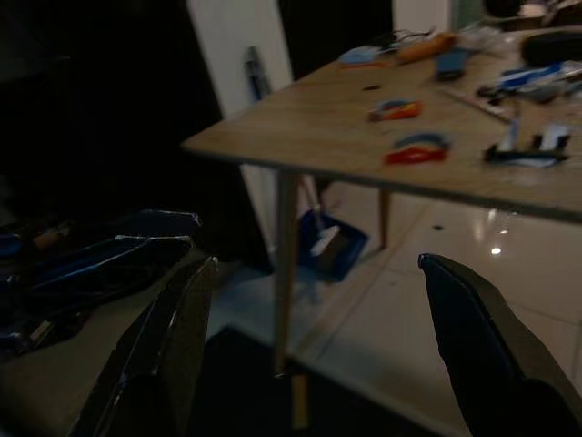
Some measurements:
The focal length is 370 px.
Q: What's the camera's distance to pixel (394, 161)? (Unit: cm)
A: I'd say 46.4 centimeters.
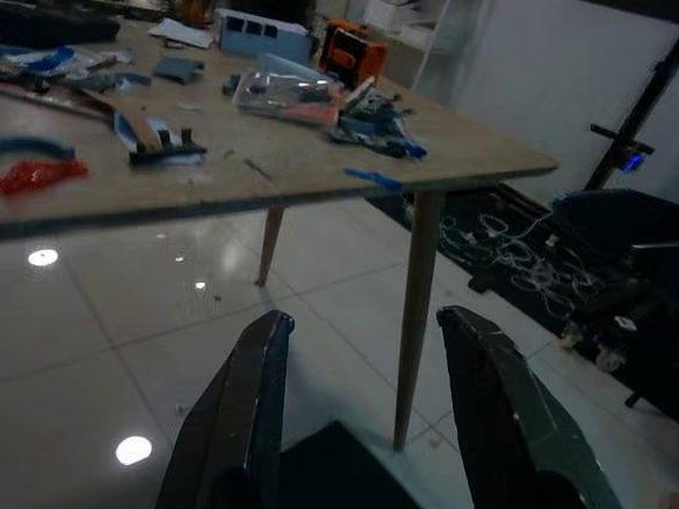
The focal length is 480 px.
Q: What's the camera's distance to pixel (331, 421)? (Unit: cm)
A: I'd say 109.7 centimeters.
